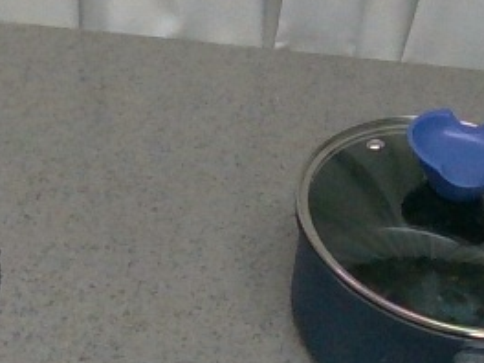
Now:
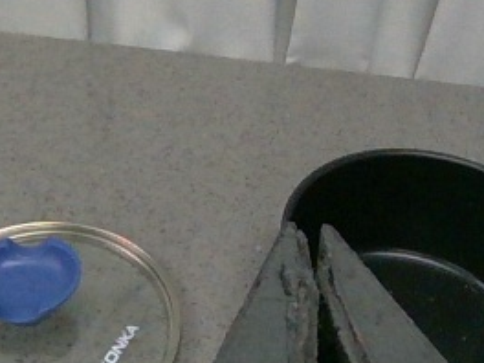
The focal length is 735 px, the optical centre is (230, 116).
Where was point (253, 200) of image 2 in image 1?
[243, 179]
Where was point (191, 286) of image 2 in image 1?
[182, 261]
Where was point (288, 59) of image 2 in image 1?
[277, 44]
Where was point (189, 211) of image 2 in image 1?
[180, 190]
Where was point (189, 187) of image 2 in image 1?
[180, 168]
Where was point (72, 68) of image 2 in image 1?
[64, 56]
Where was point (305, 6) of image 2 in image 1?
out of view
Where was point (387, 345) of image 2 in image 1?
on the gripper
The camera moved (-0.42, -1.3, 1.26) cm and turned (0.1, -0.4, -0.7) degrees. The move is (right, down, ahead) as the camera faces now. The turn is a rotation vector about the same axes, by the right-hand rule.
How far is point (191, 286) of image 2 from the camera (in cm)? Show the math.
Match in image 1: (182, 261)
Lens distortion: small
Corrected for the turn = (182, 261) rotated by (-0.1, 0.4, 0.7) degrees = (185, 262)
Shift in y = 262 − 286 = -24 px
Pixels from centre = 262 − 116 = 146 px
Depth = (focal length × move down − pixels from centre × move ahead) / shift = (735 × (-1.3) − 146 × 1.26) / (-24) = (-955.5 − 183.96) / (-24) = -1139.46 / (-24) = 47.5 cm
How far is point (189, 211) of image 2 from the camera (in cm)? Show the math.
Match in image 1: (180, 190)
Lens distortion: small
Corrected for the turn = (180, 190) rotated by (-0.1, 0.4, 0.7) degrees = (184, 191)
Shift in y = 191 − 211 = -20 px
Pixels from centre = 191 − 116 = 75 px
Depth = (focal length × move down − pixels from centre × move ahead) / shift = (735 × (-1.3) − 75 × 1.26) / (-20) = (-955.5 − 94.5) / (-20) = -1050 / (-20) = 52.5 cm
